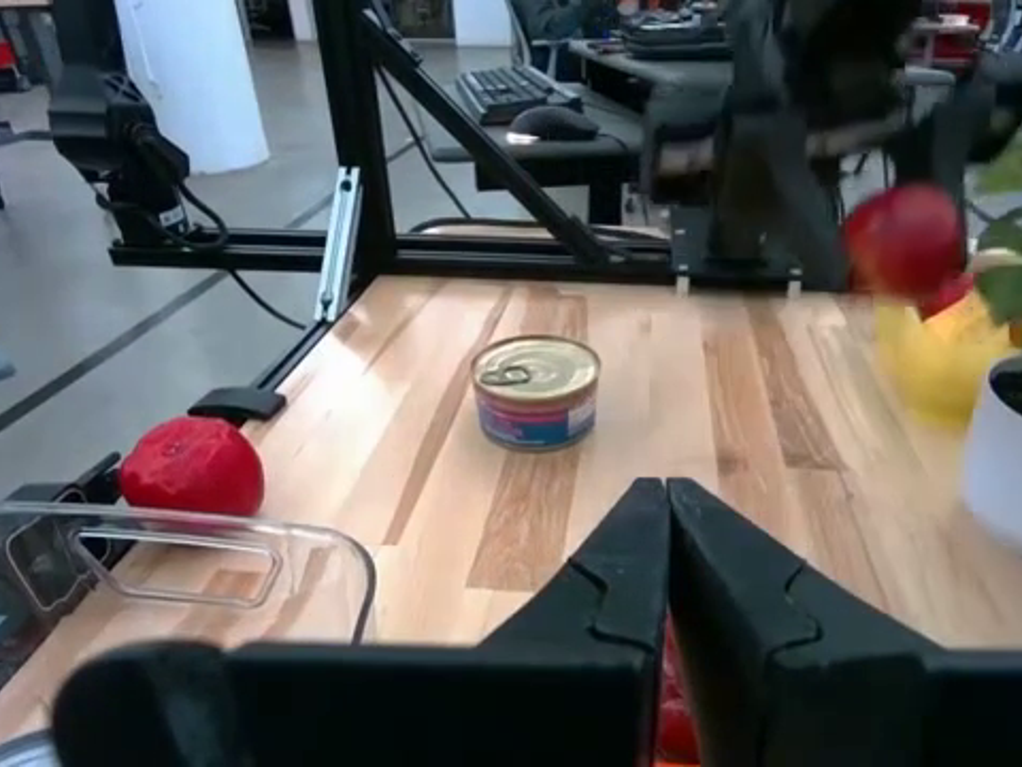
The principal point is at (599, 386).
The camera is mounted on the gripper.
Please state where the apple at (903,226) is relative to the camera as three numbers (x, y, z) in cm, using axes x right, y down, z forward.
12.1, -6.3, 27.1
